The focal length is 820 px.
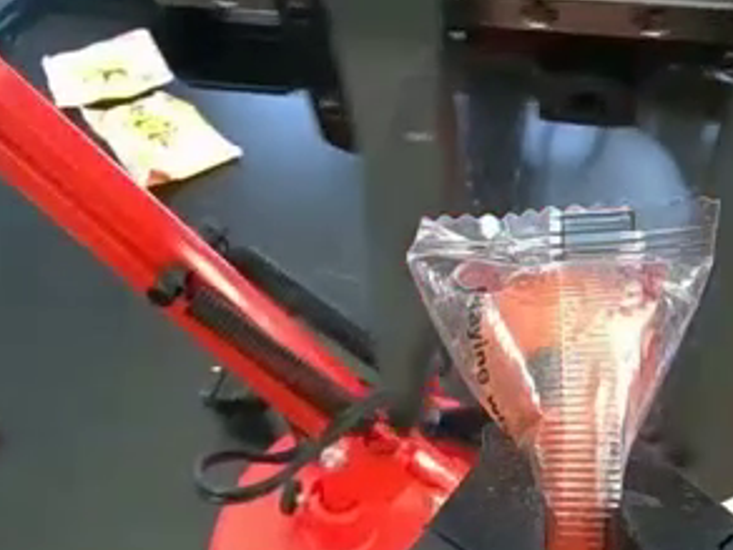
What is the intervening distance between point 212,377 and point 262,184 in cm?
15.1

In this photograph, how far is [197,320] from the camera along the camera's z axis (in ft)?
0.742

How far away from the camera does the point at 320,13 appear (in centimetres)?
13.8

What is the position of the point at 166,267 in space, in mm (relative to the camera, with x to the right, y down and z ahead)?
(-52, -2, 221)

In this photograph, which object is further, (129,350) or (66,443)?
(129,350)

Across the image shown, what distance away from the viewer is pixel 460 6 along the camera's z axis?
147mm

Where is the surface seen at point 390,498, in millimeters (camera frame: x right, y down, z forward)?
(8, 73, 263)

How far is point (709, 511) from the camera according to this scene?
2.88 inches

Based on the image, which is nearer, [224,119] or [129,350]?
[129,350]

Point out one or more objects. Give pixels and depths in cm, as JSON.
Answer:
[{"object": "candy", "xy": [566, 342], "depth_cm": 9.2}]

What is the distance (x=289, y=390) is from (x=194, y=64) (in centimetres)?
9.6

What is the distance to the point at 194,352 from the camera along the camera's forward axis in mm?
400

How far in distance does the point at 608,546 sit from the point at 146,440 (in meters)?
0.317

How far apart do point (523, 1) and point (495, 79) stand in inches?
0.95

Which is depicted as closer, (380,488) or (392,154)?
(392,154)

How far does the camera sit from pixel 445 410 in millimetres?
308

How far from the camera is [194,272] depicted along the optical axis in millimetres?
222

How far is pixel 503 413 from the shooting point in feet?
0.305
